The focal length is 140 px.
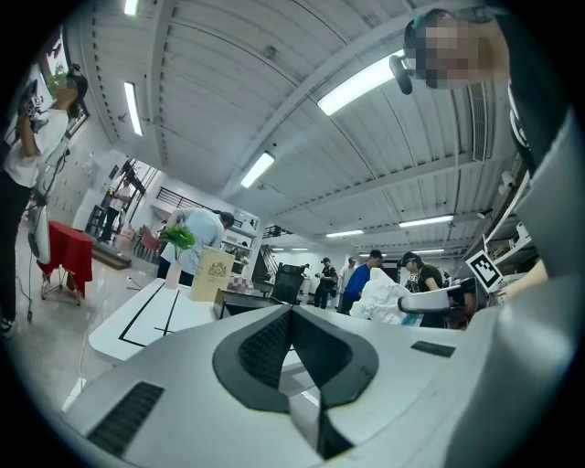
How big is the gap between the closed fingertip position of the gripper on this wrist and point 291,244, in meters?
4.90

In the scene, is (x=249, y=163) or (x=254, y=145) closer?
(x=254, y=145)

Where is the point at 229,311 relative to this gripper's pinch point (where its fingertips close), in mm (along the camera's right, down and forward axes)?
(-199, 185, 256)

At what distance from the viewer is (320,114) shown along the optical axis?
4.819 feet

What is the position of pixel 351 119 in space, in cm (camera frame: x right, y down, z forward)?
(76.3, -148.3, 141.9)

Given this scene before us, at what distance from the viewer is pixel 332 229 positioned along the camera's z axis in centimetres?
464.8

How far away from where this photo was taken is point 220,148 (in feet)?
7.46

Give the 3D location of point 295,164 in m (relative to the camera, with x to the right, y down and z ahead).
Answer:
(0.054, -1.308, 2.459)

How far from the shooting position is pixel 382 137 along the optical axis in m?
1.52

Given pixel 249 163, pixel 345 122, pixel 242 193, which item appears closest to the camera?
pixel 345 122

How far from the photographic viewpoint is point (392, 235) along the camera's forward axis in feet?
13.41

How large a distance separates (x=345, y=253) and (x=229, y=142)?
15.994 ft

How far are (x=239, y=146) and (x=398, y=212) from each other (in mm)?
3914

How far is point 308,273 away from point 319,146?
401.1 centimetres

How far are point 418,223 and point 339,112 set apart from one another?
297.3 cm

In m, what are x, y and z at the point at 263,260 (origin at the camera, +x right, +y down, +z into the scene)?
(-1.058, 0.989, 4.905)

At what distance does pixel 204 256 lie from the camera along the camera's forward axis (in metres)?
0.49

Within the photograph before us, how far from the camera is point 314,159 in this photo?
2251 mm

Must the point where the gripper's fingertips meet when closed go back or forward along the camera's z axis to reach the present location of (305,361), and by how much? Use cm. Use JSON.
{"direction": "back", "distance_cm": 3.4}

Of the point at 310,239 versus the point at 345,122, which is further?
the point at 310,239

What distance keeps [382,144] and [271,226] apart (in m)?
4.17

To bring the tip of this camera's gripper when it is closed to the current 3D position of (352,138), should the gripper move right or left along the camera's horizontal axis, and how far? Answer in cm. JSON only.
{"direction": "right", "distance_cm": 85.7}

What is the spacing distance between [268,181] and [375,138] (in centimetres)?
235.2

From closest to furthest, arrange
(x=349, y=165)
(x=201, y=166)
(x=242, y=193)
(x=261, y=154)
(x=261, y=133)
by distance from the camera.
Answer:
(x=261, y=133), (x=261, y=154), (x=349, y=165), (x=201, y=166), (x=242, y=193)

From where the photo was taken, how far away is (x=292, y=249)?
518.4cm

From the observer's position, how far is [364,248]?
201.60 inches

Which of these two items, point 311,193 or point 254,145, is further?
point 311,193
